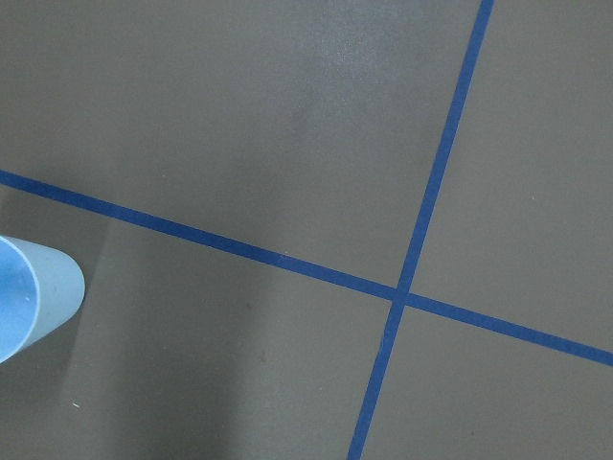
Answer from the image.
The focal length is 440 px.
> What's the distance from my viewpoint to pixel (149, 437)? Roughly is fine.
13 in
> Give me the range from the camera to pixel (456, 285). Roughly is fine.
13 in
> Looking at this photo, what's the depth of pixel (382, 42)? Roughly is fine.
13 in
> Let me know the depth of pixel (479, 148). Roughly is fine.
14 in
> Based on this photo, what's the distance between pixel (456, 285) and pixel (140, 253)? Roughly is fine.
9 in
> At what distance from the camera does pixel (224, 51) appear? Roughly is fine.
13 in
